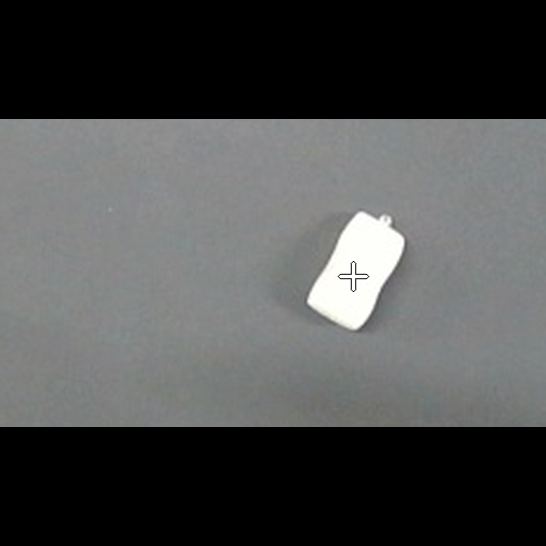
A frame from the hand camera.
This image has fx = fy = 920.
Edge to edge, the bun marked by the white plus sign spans 4 centimeters.
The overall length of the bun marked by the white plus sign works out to 7 centimeters.
